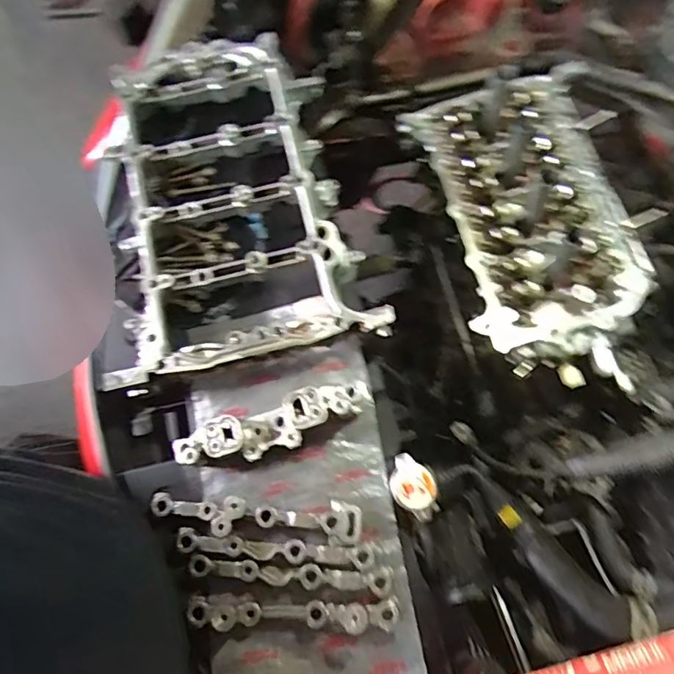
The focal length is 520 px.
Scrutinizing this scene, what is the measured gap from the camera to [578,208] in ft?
2.234

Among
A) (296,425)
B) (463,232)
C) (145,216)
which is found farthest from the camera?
(463,232)

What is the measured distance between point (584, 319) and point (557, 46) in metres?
0.596

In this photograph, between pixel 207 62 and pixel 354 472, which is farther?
pixel 207 62

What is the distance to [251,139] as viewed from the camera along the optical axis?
1.951 feet

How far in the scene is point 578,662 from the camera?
0.393 metres

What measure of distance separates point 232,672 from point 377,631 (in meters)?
0.131

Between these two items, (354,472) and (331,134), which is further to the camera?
(331,134)

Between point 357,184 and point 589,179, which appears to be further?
point 357,184

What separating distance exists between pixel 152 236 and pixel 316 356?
23.5cm

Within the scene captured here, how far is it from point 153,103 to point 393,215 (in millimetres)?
530

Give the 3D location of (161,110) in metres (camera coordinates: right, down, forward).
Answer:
(-0.215, -0.278, 0.642)

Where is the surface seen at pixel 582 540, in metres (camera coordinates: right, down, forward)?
(0.283, 0.235, 0.603)

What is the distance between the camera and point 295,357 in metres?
0.550

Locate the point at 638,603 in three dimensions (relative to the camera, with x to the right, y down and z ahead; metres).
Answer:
(0.300, 0.266, 0.521)

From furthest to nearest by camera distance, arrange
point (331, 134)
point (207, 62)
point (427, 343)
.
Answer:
1. point (427, 343)
2. point (331, 134)
3. point (207, 62)

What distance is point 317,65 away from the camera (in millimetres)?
824

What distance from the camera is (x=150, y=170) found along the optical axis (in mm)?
615

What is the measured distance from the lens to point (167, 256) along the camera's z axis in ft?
2.024

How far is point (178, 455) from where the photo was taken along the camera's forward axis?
0.520 meters

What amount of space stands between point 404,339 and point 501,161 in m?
0.469

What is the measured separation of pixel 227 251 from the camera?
59.6 centimetres

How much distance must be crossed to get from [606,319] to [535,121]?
1.004 ft
